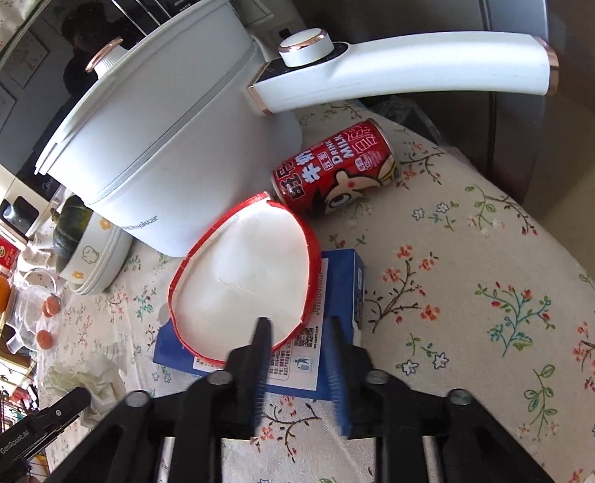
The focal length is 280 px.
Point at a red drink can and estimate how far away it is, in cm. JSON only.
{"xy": [336, 171], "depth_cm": 17.2}
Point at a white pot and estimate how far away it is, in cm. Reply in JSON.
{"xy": [167, 149], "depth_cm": 14.9}
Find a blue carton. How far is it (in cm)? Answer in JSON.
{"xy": [335, 297], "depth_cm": 14.6}
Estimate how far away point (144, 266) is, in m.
0.289
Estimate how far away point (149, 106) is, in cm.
12.5
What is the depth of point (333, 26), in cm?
41.6
